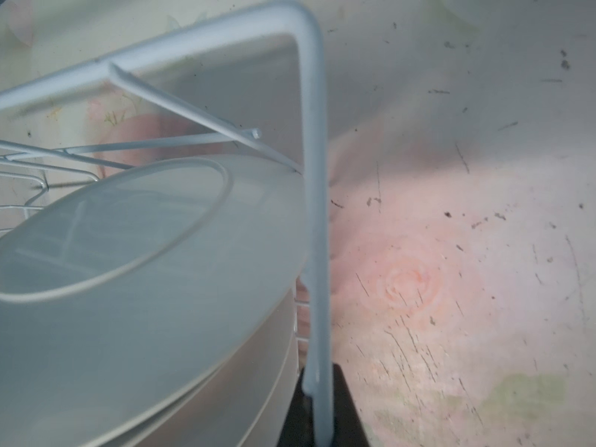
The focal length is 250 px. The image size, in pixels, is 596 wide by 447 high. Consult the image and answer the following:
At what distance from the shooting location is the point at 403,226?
156 millimetres

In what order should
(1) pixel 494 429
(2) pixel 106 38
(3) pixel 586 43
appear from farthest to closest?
(2) pixel 106 38, (1) pixel 494 429, (3) pixel 586 43

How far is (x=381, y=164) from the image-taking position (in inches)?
6.18

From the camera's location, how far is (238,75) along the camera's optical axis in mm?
191

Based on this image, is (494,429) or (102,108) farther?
(102,108)

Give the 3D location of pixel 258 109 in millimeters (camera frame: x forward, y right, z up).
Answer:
(188, -27, 76)

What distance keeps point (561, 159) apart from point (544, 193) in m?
0.017

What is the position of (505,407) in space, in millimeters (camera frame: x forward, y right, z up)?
(144, 132, -109)

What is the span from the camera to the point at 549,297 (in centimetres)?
12.8

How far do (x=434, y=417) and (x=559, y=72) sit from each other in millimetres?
205

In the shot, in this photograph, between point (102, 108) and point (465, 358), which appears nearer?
point (465, 358)

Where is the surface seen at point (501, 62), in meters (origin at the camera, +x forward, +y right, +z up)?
(0.126, 0.106, 0.079)

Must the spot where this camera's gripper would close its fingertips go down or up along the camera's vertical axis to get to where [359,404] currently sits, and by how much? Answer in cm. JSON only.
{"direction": "down", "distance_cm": 7.7}

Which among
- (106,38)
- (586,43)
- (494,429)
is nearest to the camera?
(586,43)

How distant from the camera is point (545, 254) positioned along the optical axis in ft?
0.416

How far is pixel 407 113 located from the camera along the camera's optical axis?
0.483 ft

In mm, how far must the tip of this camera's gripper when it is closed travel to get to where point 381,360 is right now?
106

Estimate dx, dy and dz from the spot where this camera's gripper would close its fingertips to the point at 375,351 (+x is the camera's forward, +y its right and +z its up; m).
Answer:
(0.083, 0.050, -0.033)

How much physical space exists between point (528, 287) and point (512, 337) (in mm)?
30

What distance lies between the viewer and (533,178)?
125mm

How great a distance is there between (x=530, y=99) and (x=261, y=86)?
0.161 metres

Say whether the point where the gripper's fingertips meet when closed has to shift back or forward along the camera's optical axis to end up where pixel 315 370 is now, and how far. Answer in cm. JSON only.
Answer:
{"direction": "back", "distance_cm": 1.9}

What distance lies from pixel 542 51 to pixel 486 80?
0.081ft

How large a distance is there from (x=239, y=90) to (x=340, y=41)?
0.078m

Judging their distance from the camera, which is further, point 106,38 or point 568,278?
point 106,38

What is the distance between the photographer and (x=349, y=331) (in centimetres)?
18.1

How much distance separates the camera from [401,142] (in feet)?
0.494
